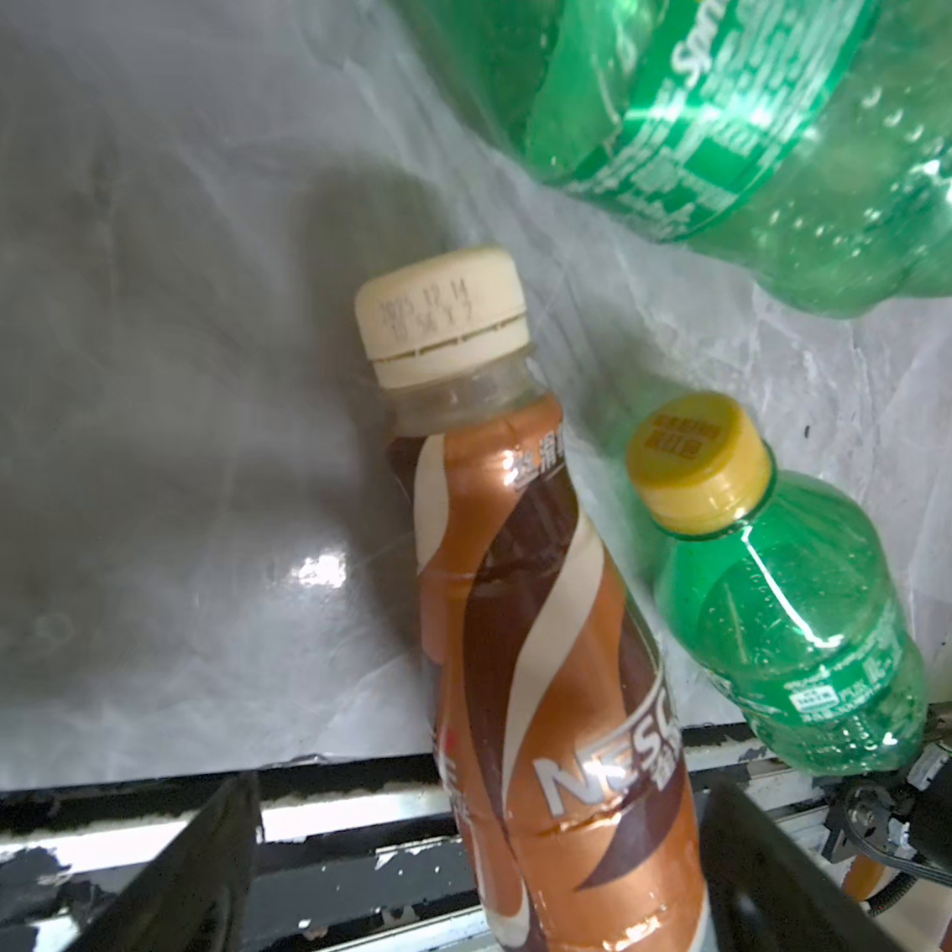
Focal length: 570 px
Q: Which sits closer to the frame's right border: the brown bottle at [546, 655] or the green bottle at [782, 610]?
A: the green bottle
Q: If a depth cutoff kept only the closer of the brown bottle at [546, 655] and the green bottle at [782, 610], would the brown bottle at [546, 655] be cut out?
A: no
Q: Suppose the picture is reflected across a vertical line. Would the brown bottle at [546, 655] then sit to the left or right of the green bottle at [782, 610]?
A: right
